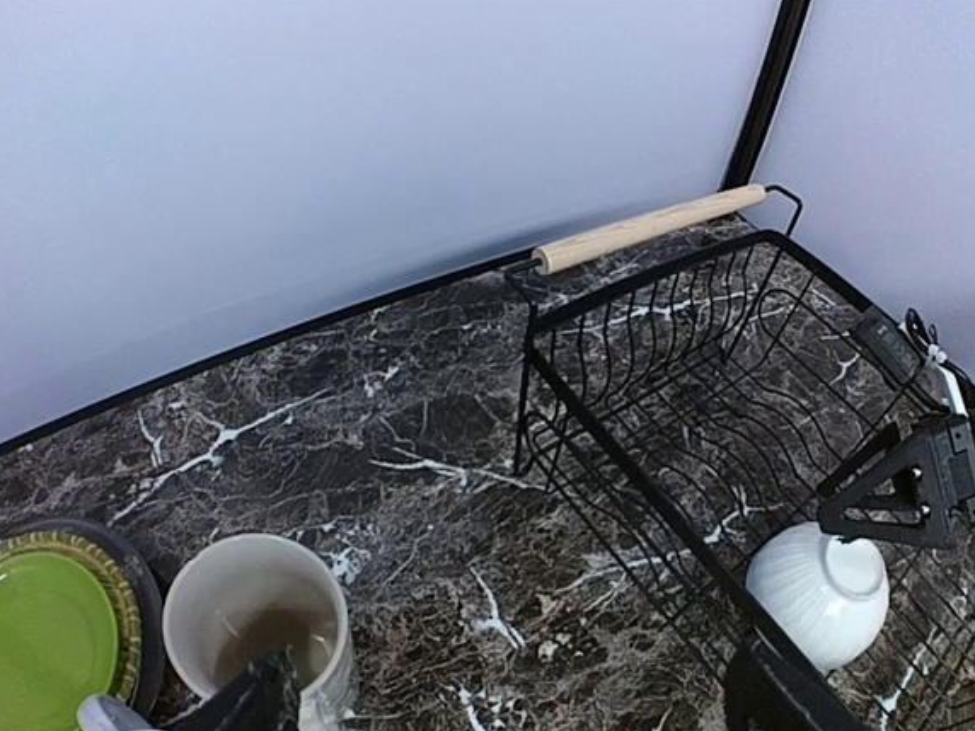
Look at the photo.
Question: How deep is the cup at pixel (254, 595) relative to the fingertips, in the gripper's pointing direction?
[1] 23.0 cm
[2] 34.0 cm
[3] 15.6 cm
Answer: [3]

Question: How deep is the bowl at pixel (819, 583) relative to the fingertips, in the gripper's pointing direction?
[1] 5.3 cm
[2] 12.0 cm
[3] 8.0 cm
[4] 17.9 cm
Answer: [4]

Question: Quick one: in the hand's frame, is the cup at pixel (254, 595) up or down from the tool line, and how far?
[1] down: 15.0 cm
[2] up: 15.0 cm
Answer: [1]

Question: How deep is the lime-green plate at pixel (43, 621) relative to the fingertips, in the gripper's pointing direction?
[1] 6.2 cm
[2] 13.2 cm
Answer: [2]

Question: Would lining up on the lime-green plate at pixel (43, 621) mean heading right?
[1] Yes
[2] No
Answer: [2]

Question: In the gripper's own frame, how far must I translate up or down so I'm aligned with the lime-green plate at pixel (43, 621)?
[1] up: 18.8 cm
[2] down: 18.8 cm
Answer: [2]

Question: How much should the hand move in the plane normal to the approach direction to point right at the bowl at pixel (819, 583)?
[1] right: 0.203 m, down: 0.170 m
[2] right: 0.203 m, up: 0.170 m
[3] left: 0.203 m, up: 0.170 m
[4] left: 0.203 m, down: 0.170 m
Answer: [1]

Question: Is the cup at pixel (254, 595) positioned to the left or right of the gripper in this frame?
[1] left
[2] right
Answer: [1]

